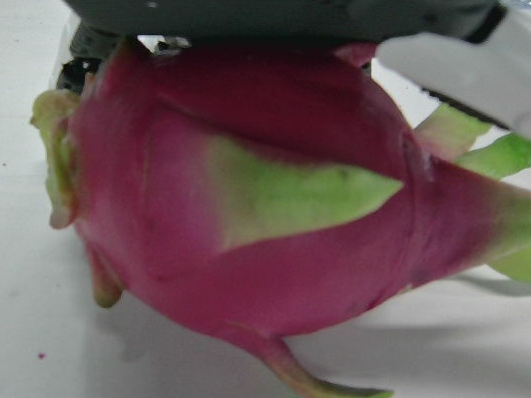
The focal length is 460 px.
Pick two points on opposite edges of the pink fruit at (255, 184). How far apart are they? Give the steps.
Physical span ≈ 12.0 cm
Edges: (57, 92), (449, 274)
Span in pixels = sqrt((449 - 57)^2 + (274 - 92)^2) = 432 px
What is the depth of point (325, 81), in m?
0.099
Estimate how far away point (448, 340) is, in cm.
17.4
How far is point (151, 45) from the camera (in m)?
0.111
